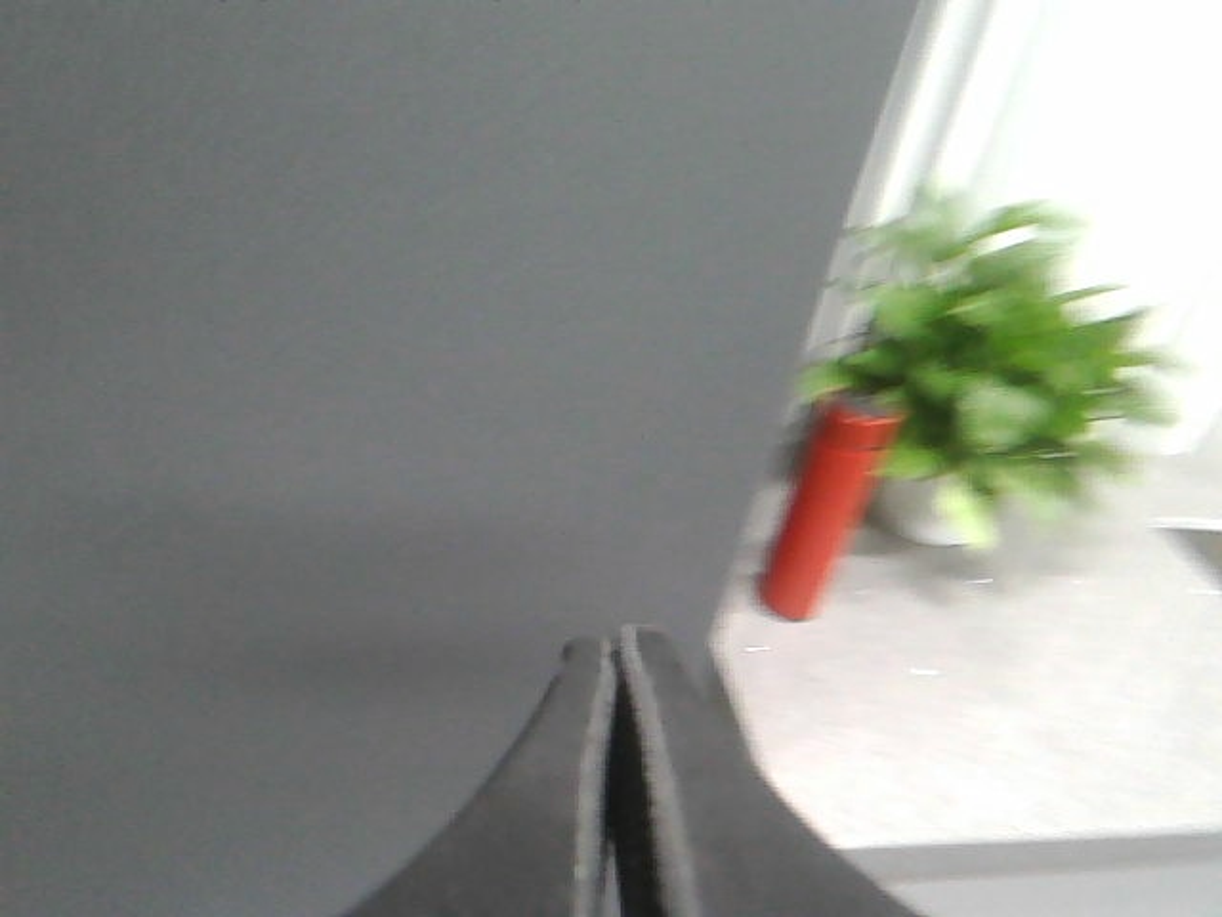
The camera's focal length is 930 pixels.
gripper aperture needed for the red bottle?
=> about 6.4 centimeters
